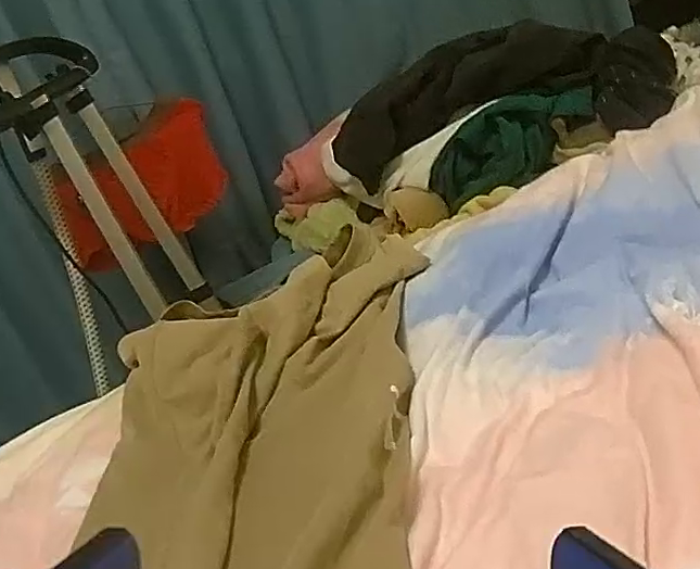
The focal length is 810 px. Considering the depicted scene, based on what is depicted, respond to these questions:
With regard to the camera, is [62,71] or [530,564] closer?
[530,564]

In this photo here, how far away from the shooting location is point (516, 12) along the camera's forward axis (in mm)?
1674

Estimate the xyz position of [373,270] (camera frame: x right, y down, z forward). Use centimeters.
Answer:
(1.9, -1.1, 64.1)

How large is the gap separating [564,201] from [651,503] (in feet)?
1.158

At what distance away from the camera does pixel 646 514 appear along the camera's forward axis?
1.091 ft

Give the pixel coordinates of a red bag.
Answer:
(115, 176)

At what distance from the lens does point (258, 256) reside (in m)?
1.691

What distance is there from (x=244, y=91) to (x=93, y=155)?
435 mm

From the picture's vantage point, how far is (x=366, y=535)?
0.390m

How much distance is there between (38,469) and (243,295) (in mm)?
898

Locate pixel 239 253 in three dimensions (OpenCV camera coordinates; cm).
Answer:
(-22.9, -6.6, 166.9)

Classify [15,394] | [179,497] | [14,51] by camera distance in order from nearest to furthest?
[179,497]
[14,51]
[15,394]

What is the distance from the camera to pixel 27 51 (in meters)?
1.248

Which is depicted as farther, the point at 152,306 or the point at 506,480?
the point at 152,306

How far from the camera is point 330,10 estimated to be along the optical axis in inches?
64.83

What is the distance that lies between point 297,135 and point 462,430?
1.319 m

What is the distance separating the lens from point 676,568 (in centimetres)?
29.4

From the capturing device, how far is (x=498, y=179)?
4.226 ft
